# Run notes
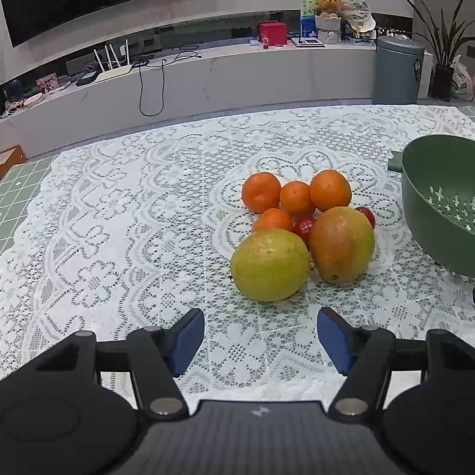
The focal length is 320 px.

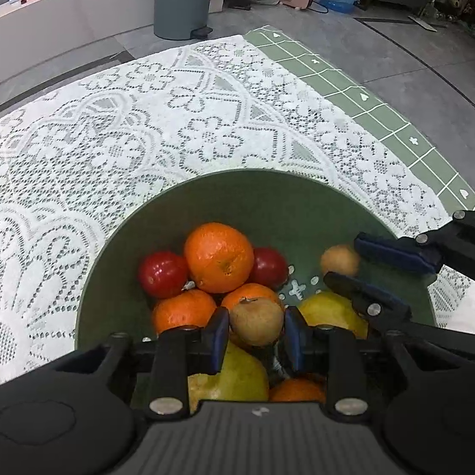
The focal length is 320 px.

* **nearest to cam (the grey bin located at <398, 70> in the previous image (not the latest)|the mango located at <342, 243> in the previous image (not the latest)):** The mango
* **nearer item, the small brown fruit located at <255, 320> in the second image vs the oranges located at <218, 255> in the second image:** The small brown fruit
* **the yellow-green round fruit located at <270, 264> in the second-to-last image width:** 67 mm
